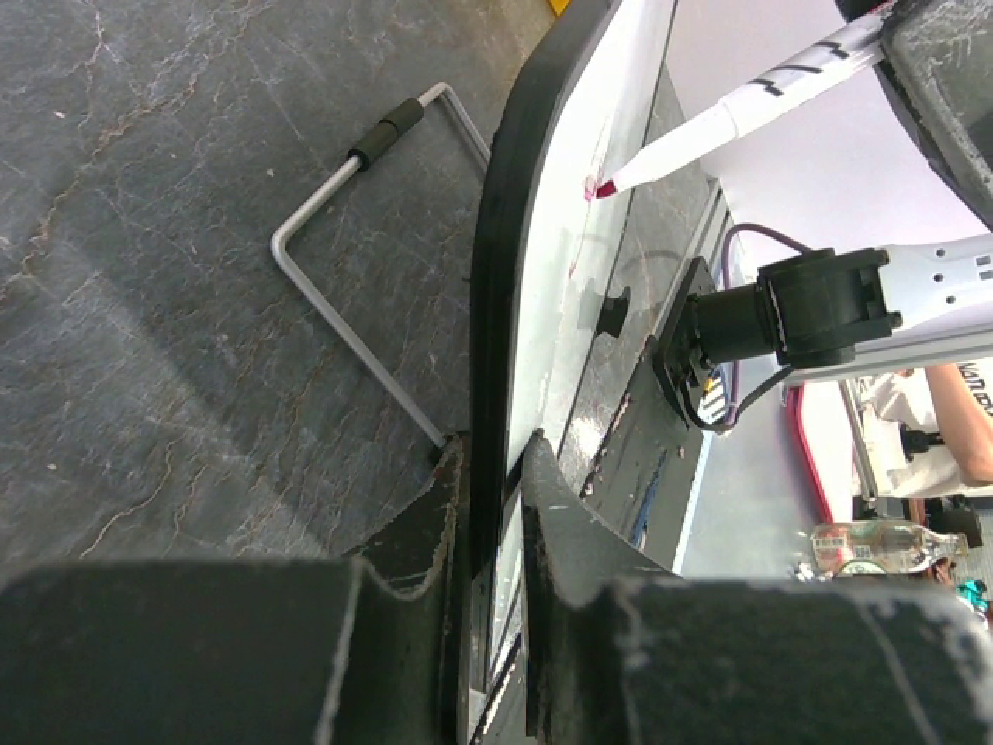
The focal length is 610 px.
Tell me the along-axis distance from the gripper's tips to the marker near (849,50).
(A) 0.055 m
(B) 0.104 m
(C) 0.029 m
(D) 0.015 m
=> (A) 0.055 m
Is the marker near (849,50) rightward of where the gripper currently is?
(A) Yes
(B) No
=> (A) Yes
